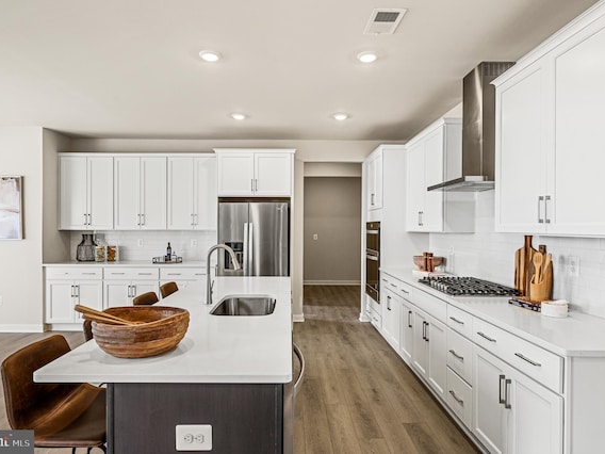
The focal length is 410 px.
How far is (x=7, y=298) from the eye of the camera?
530cm

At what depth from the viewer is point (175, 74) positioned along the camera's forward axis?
133 inches

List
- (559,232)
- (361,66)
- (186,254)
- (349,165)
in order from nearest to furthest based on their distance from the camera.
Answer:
1. (559,232)
2. (361,66)
3. (186,254)
4. (349,165)

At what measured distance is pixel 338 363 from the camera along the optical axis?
4.14 metres

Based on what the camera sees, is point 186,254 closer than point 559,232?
No

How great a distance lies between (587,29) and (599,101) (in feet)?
1.20

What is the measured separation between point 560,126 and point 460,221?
180 cm

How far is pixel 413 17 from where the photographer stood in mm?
2465

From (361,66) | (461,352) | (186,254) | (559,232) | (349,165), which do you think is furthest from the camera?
(349,165)

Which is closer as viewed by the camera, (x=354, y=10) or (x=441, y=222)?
(x=354, y=10)

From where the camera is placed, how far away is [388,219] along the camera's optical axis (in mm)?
5124

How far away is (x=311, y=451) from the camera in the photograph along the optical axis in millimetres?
2520

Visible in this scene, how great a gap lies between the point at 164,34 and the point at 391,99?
229 cm

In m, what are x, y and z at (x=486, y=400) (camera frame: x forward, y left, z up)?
(2.33, -1.04, -0.98)

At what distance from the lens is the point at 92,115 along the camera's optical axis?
4712 mm

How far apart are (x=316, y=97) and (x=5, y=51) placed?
2525 mm

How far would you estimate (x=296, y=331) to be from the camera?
5453mm

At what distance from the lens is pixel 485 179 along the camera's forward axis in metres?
3.06

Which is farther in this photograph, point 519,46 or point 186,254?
point 186,254

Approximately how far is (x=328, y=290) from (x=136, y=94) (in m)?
6.03

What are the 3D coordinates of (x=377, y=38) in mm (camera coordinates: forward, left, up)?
(2755, -505, 1264)

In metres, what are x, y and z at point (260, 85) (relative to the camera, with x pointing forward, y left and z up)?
(3.68, 0.38, 1.27)

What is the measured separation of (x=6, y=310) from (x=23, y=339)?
62 centimetres
